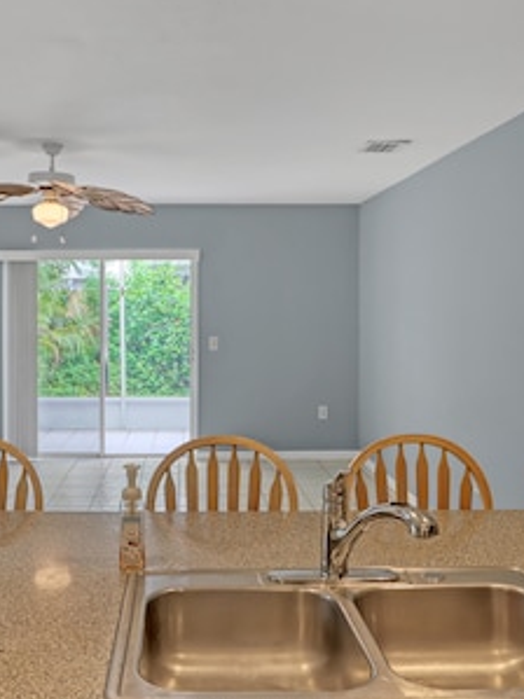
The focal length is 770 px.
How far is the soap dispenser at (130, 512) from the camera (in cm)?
156.9
